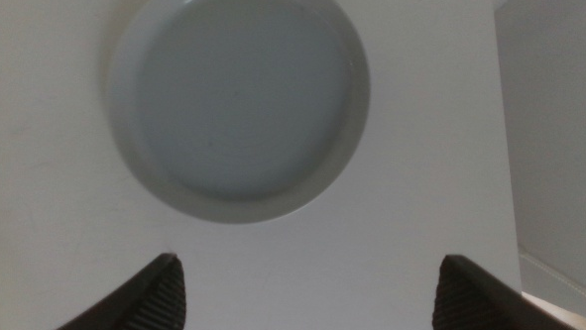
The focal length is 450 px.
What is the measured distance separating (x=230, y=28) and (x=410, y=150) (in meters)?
0.165

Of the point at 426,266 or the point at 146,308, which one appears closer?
the point at 146,308

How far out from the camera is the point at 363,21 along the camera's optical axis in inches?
13.66

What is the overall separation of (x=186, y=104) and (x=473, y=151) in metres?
0.218

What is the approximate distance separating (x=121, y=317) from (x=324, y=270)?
0.260m

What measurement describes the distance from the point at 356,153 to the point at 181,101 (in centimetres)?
13.8

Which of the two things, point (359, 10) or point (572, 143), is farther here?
point (572, 143)

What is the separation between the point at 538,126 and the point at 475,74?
28.1cm

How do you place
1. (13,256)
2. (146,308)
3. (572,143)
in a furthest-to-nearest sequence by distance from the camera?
(572,143) > (13,256) > (146,308)

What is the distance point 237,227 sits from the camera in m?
0.332

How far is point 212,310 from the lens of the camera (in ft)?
1.073

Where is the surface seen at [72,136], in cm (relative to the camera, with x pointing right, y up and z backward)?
(-16.6, 2.2, -33.6)

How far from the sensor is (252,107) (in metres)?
0.339

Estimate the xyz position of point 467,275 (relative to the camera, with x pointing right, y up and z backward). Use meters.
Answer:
(0.040, -0.025, -0.103)

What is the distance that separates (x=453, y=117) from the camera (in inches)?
13.46

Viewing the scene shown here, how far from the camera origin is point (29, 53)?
0.341 m

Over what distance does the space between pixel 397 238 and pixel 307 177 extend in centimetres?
7.9

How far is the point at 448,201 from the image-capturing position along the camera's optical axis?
336 mm

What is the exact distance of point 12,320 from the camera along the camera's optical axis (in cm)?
32.3

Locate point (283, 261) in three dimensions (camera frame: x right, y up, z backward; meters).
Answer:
(-0.007, -0.071, -0.331)

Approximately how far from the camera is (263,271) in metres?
0.330

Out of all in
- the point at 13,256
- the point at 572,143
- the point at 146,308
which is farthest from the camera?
the point at 572,143
